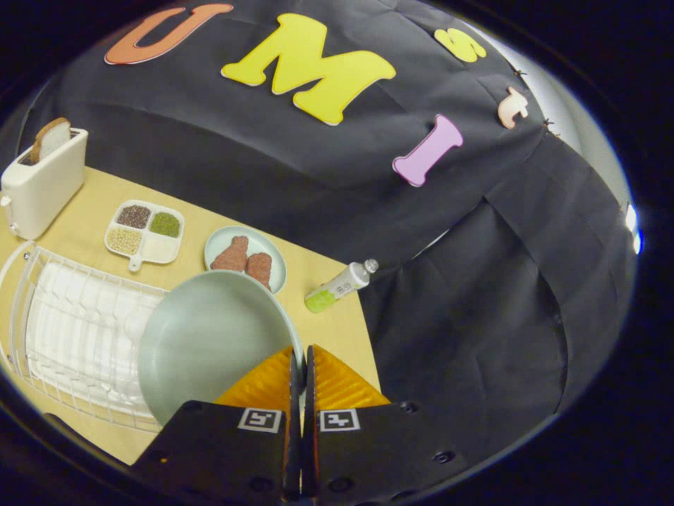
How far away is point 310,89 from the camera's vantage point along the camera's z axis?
400 mm

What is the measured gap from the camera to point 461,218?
88.4 cm

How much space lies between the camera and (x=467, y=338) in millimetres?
768

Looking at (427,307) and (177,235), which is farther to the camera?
(427,307)

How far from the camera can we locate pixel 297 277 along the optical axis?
61.5 centimetres

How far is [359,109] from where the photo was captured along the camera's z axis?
47.1 centimetres

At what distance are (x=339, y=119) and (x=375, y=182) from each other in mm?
256

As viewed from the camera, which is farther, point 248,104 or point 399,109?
point 399,109

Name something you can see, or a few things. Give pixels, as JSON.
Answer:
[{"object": "white wire dish rack", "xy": [74, 329]}, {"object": "wooden table", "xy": [81, 211]}, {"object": "pale green plate", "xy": [201, 336]}, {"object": "white toaster", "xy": [43, 181]}]

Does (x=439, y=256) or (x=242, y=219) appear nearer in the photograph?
(x=242, y=219)

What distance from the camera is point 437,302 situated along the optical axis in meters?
0.899

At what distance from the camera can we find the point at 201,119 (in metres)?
0.373

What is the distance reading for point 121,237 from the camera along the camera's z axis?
11.59 inches

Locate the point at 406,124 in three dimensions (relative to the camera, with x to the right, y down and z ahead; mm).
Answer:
(215, -421, 526)

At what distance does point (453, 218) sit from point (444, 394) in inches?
35.38

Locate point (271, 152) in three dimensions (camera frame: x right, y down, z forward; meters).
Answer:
(-0.161, -0.304, 0.517)

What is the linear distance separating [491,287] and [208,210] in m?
1.066

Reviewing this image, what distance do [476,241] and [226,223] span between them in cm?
93.9
